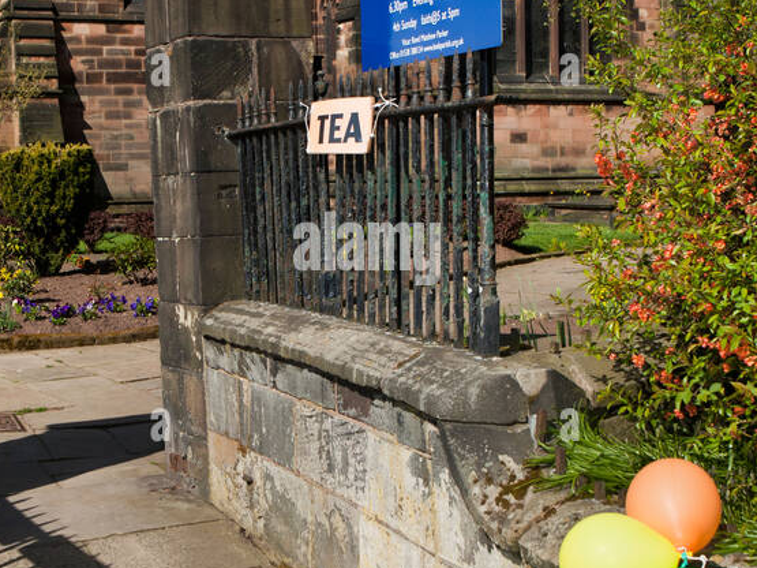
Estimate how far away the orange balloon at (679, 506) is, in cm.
323.6
